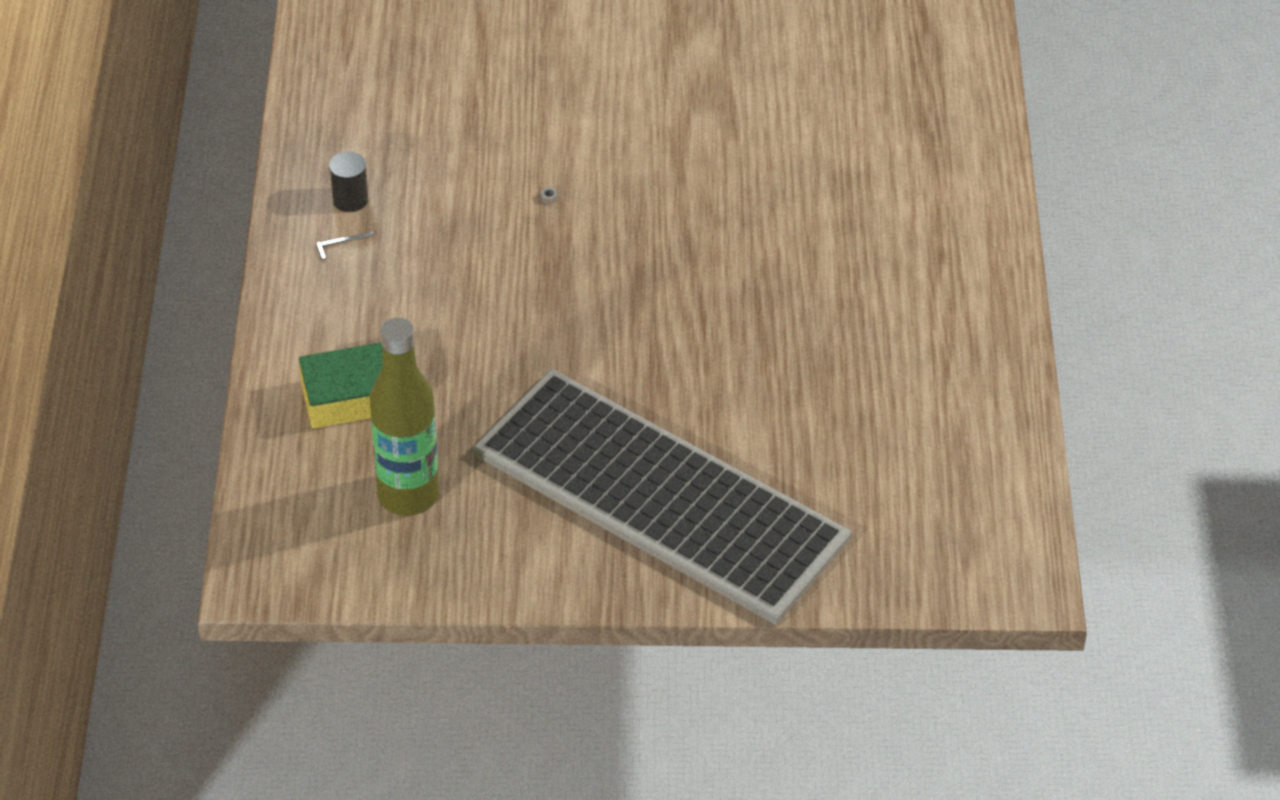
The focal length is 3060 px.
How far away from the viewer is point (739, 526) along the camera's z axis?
2924 millimetres

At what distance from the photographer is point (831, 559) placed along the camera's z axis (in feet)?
9.556

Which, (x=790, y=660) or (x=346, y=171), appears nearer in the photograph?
(x=346, y=171)

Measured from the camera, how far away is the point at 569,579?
2.900 metres

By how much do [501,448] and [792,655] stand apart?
0.802 m

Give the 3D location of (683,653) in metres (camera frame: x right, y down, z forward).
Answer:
(0.052, 0.304, 3.676)

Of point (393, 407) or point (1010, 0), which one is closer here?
point (393, 407)

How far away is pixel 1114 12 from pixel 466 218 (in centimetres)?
156.5

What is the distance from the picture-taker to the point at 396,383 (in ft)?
9.276

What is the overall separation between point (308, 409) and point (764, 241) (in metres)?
0.523

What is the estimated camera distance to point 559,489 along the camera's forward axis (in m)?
2.956

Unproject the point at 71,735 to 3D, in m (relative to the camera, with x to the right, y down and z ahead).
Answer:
(-0.647, 0.382, 3.485)

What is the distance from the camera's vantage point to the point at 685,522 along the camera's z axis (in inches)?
115.20

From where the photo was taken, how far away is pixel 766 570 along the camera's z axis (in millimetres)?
2888

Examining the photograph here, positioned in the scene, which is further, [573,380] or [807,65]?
[807,65]

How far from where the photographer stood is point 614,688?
143.30 inches

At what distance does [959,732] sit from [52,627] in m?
1.059
